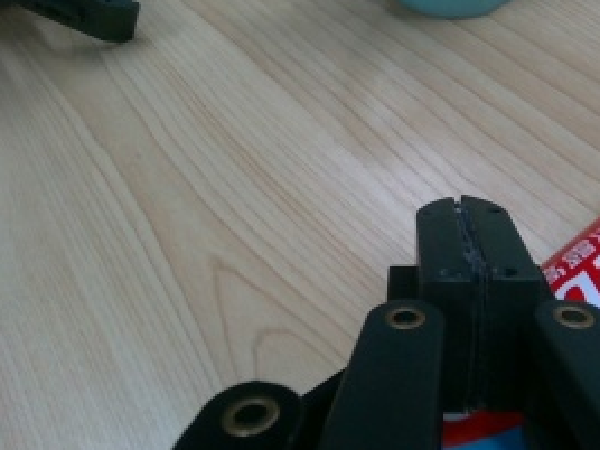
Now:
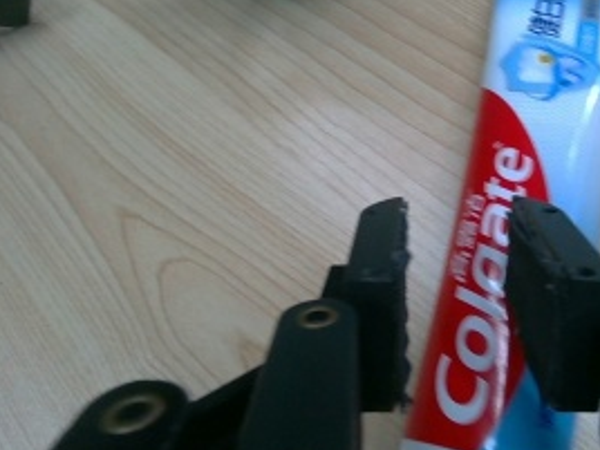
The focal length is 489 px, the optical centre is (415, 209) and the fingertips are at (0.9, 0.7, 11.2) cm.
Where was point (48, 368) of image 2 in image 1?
[123, 446]
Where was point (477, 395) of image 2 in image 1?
out of view
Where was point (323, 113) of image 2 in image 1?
[453, 164]
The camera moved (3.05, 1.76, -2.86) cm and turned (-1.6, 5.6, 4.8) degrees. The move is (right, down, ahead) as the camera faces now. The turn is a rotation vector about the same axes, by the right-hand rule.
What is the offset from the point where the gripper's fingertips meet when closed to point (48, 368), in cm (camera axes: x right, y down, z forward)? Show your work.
In image 1: (123, 446)
Lens distortion: small
Without the rotation = (123, 446) rotated by (1.6, -5.6, -4.8) degrees = (81, 471)
Disparity in y = 471 - 368 = 103 px
Pixels from centre = 471 - 209 = 262 px
Depth = (focal length * move down - pixels from centre * move ahead) / disparity = (489 * 1.76 - 262 * (-2.86)) / 103 = (860.64 - (-749.32)) / 103 = 1609.96 / 103 = 15.6 cm
Right of the camera ~ -11.9 cm
Down from the camera ~ 5.1 cm
Offset = (right, down, depth) - fingertips = (-11.9, 5.1, 15.6) - (0.9, 0.7, 11.2) = (-12.8, 4.4, 4.4) cm
Would the fingertips close on that exact spot? no
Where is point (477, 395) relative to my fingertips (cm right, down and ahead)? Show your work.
In image 1: out of view, so can't triangulate
Depth by eye ~ 9.0 cm
Right of the camera = (x - centre x) * depth / focal length = (477 - 415) * 9.0 / 489 = 1.1 cm
Down from the camera = (y - centre y) * depth / focal length = (395 - 209) * 9.0 / 489 = 3.4 cm
Offset = (right, down, depth) - fingertips = (1.1, 3.4, 9.0) - (0.9, 0.7, 11.2) = (0.2, 2.7, -2.2) cm
Would the fingertips close on that exact spot? no
